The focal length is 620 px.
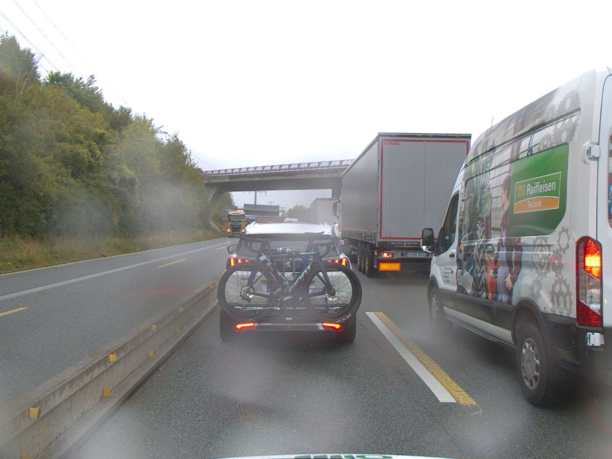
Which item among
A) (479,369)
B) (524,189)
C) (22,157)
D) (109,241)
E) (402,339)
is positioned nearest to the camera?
(524,189)

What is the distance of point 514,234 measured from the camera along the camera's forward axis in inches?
238

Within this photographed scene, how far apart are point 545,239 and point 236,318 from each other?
134 inches

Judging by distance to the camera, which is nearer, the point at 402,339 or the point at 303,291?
the point at 303,291

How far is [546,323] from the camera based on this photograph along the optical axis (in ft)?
18.1

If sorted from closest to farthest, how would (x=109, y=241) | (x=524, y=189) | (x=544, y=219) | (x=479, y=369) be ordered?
(x=544, y=219)
(x=524, y=189)
(x=479, y=369)
(x=109, y=241)

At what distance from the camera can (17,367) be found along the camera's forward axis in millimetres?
6614

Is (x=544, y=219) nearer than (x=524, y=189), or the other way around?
(x=544, y=219)

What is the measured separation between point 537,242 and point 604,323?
3.82 feet

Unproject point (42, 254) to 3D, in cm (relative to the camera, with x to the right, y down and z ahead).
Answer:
(-1105, 98, 2604)

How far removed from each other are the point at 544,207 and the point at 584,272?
86 centimetres

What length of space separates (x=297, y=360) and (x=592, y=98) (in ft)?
12.8

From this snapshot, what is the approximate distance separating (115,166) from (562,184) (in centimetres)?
4162

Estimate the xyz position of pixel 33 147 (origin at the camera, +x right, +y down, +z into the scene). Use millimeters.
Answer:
(-13002, -3751, 29567)

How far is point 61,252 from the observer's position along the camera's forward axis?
86.6 feet

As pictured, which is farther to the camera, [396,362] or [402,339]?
[402,339]

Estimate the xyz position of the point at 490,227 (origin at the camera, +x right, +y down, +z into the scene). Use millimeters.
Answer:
(2039, -26, 6787)

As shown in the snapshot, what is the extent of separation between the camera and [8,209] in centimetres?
2859

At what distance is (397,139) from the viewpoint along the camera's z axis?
1670 cm

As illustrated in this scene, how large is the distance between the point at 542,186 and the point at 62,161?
37.0 m

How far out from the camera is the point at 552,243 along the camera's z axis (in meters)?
5.17

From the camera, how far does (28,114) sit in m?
34.8

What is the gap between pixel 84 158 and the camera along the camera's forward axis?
38.8 m
